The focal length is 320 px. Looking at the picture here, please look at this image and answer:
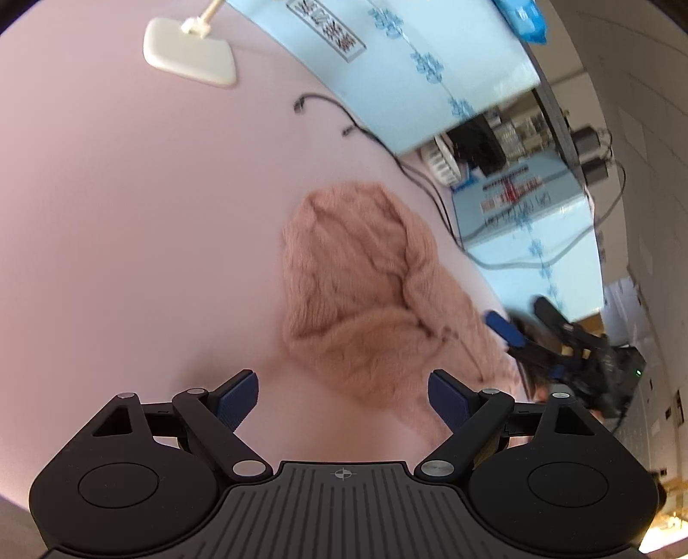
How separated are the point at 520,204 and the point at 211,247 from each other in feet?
1.859

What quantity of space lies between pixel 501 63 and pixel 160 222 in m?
0.454

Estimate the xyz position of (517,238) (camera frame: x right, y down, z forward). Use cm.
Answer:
(33.2, -11.4, 54.6)

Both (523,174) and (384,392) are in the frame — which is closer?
(384,392)

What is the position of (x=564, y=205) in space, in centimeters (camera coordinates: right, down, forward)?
(39.8, -16.6, 46.5)

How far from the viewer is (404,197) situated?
1.462ft

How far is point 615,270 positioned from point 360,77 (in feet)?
17.128

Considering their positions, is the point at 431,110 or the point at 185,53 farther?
the point at 431,110

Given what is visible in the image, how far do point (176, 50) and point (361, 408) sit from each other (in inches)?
13.32

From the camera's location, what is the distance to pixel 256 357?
18.1 centimetres

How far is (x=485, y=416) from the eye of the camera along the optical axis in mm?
82

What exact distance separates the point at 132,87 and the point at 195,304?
0.171 m

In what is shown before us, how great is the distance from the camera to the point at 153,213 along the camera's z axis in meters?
0.155

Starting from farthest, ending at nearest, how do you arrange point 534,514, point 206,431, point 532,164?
1. point 532,164
2. point 206,431
3. point 534,514

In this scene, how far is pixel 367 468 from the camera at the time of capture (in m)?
0.060

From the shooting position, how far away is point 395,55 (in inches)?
13.55

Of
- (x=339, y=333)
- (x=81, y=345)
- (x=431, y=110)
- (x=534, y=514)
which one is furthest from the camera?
(x=431, y=110)

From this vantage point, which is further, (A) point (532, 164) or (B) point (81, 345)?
(A) point (532, 164)

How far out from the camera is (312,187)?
0.280m

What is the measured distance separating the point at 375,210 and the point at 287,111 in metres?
0.144

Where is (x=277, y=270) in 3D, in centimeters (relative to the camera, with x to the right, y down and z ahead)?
(-4.6, -1.9, 21.7)

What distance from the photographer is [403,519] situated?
4.6 cm

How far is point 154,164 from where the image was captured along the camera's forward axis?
0.161m
